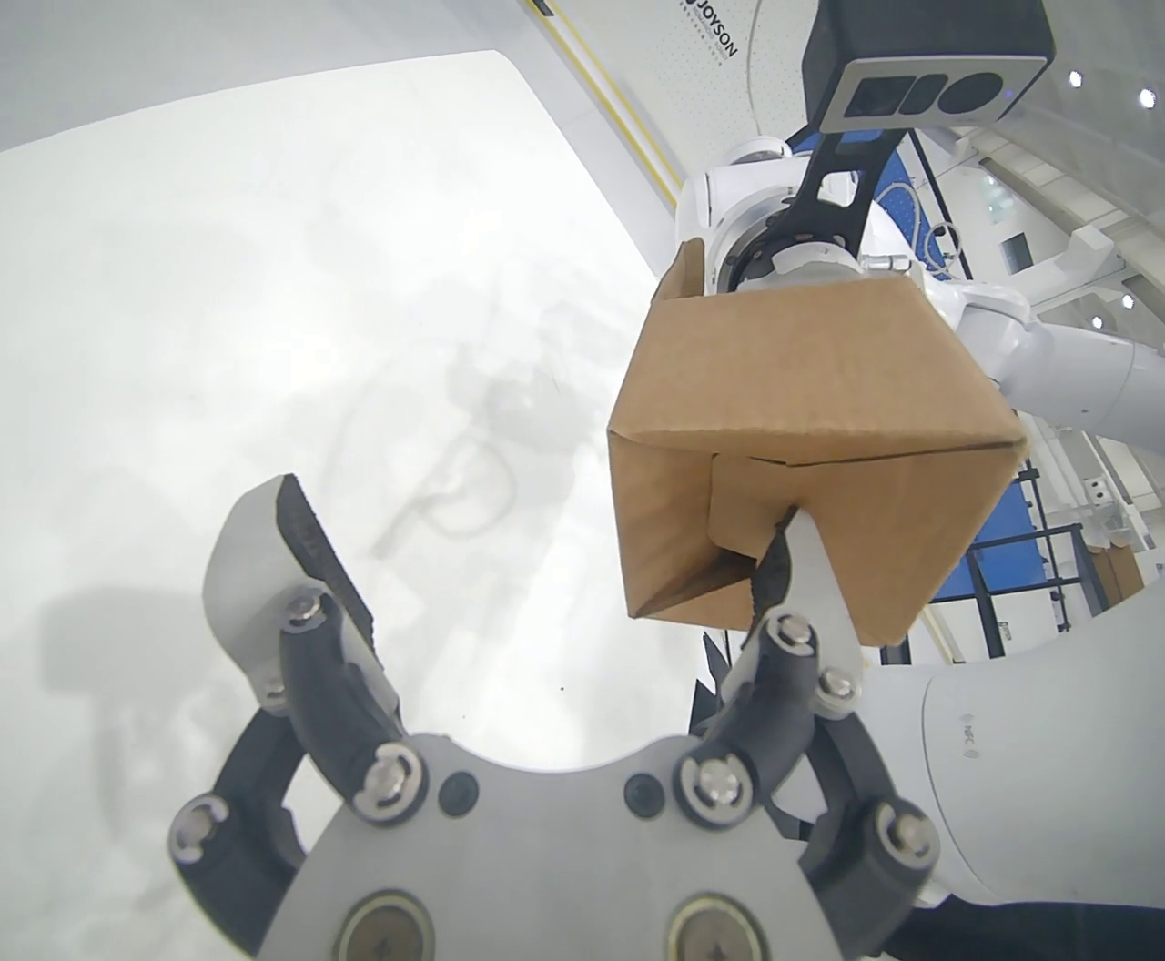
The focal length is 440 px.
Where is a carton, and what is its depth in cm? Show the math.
Location: (843, 401)
Opposite edges: (610, 419), (1005, 488)
Size in pixels = sqrt((1005 - 610)**2 + (488 - 419)**2) = 401 px
Physical size ~ 8.4 cm
Distance from the camera = focal length * physical size / size in pixels = 440 * 8.4 / 401 = 9.2 cm
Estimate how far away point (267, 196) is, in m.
0.252
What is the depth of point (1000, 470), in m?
0.080
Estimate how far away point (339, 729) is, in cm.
6.2
